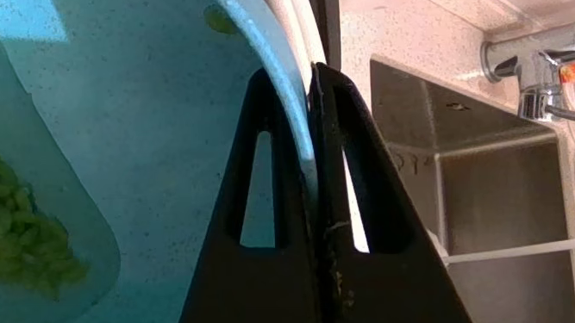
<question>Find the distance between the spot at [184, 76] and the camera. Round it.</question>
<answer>Around 0.15 m.</answer>
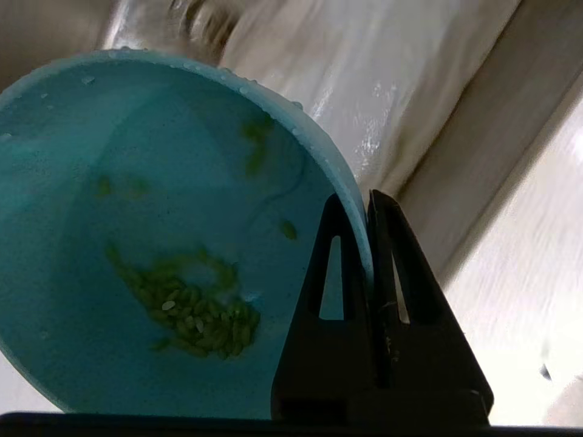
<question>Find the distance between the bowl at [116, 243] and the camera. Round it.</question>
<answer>Around 0.15 m.</answer>
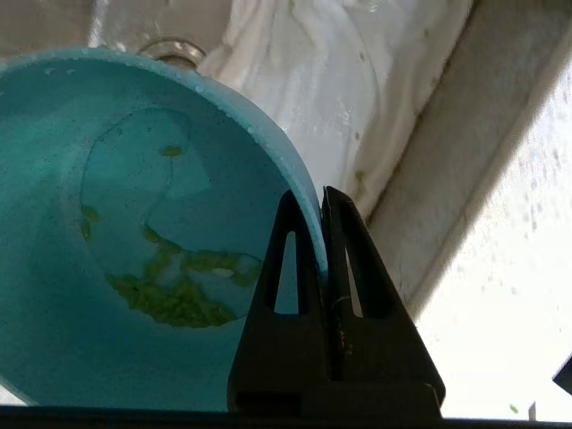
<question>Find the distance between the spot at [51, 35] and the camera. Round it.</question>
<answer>Around 0.42 m.</answer>
